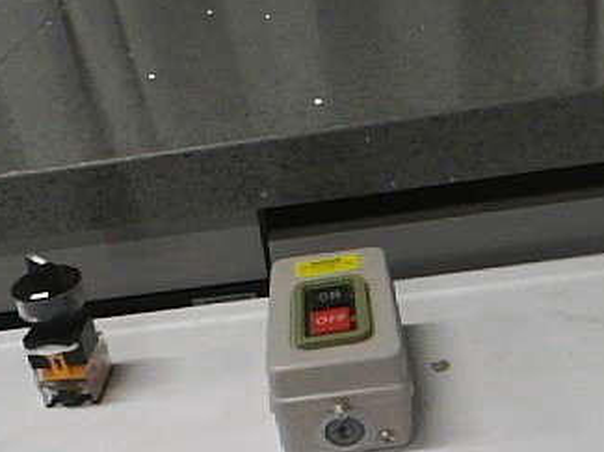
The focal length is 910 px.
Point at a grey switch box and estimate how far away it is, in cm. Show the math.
Pixel: (339, 369)
Edge pixels: (268, 363), (404, 344)
Apparent size = sqrt((404 - 268)**2 + (363 - 344)**2) = 137 px
True size ~ 5.6 cm
Distance from the camera = focal length * true size / apparent size = 910 * 5.6 / 137 = 37.2 cm
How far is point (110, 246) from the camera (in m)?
0.521
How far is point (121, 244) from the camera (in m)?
0.520
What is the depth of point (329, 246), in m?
0.516
